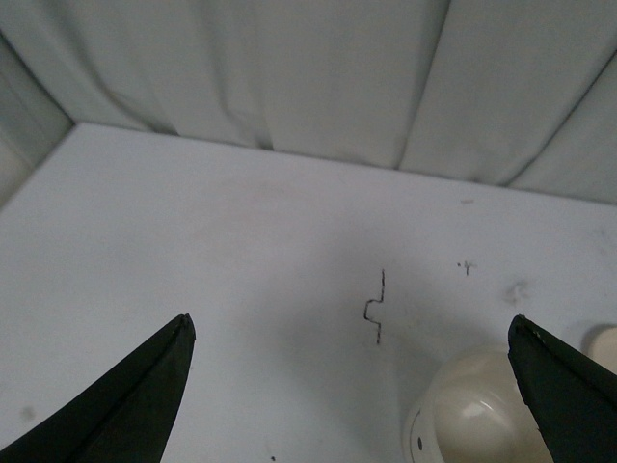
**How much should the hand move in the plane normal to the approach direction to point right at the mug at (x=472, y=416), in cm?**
Right by 11.3 cm, then down by 18.7 cm.

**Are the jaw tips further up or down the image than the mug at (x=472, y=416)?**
Up.

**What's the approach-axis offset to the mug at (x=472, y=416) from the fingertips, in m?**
0.101 m.

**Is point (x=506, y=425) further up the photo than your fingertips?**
No.

